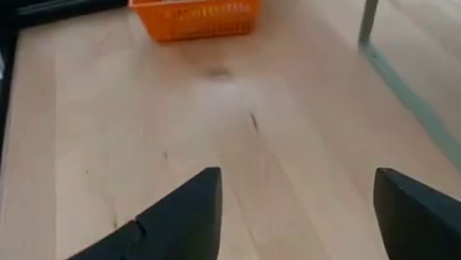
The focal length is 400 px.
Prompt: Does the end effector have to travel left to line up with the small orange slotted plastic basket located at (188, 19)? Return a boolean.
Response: True

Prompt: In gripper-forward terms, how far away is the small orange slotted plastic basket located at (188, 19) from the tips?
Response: Around 38 centimeters to go.

